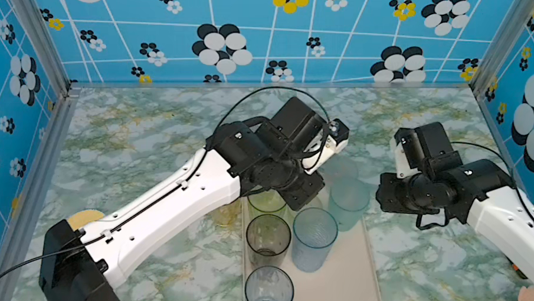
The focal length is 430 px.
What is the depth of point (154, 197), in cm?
48.3
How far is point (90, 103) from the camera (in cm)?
119.7
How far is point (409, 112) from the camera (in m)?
1.17
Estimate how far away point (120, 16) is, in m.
1.09
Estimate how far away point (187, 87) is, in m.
1.23
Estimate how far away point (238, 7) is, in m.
1.09
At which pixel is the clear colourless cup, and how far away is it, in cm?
(339, 167), 97.7 cm
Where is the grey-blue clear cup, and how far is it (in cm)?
(268, 297), 84.2 cm
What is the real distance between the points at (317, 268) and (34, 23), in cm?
88.2
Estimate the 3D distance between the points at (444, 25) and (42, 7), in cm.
101.7
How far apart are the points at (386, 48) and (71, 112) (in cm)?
87.9
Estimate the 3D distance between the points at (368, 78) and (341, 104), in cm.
14.4
